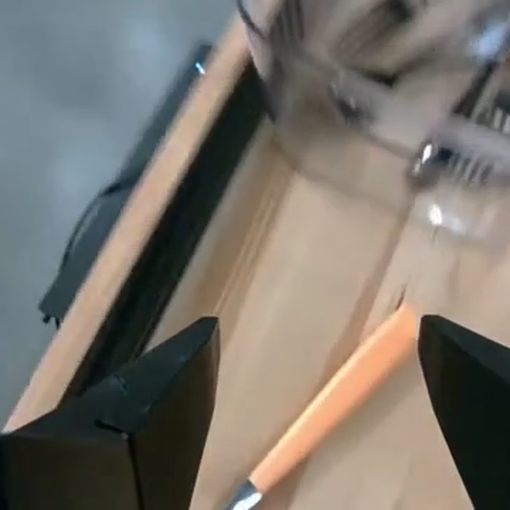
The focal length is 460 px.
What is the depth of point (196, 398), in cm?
8.5
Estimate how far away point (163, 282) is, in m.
0.233
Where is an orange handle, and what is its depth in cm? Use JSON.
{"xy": [337, 404], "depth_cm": 22.5}
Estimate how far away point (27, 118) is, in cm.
127.8
